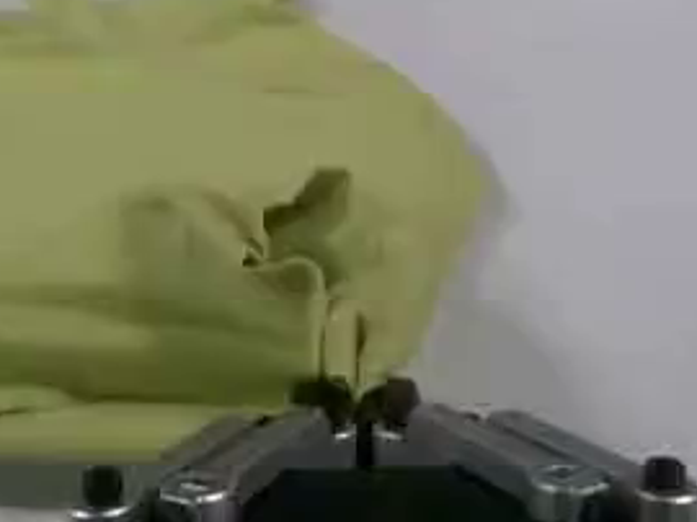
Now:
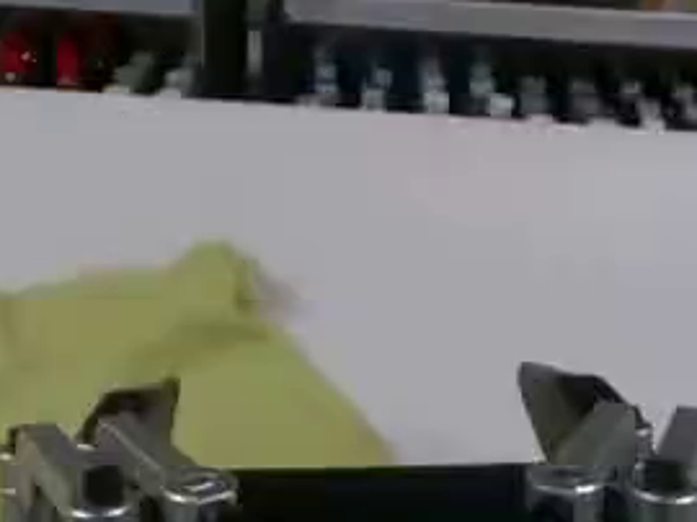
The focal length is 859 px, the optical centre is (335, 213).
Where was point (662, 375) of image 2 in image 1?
[540, 123]
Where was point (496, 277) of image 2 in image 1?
[401, 58]
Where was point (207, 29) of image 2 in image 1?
out of view
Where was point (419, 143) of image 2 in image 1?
out of view
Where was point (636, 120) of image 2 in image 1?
out of view
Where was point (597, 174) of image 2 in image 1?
out of view
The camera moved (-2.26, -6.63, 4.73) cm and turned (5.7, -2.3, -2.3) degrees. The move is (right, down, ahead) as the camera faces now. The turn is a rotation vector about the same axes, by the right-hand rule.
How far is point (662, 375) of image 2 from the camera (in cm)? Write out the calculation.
Match in image 1: (540, 123)
Lens distortion: small
Without the rotation = (540, 123) rotated by (-5.7, 2.3, 2.3) degrees = (577, 217)
Disparity in y = 217 − 375 = -158 px
Pixels from centre = 217 − 213 = 4 px
Depth = (focal length × move down − pixels from centre × move ahead) / disparity = (859 × (-6.63) − 4 × 4.73) / (-158) = (-5695.17 − 18.92) / (-158) = -5714.09 / (-158) = 36.2 cm
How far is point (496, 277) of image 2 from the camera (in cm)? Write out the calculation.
Match in image 1: (401, 58)
Lens distortion: small
Without the rotation = (401, 58) rotated by (-5.7, 2.3, 2.3) degrees = (439, 148)
Disparity in y = 148 − 277 = -129 px
Pixels from centre = 148 − 213 = -65 px
Depth = (focal length × move down − pixels from centre × move ahead) / disparity = (859 × (-6.63) − (-65) × 4.73) / (-129) = (-5695.17 − (-307.45)) / (-129) = -5387.72 / (-129) = 41.8 cm
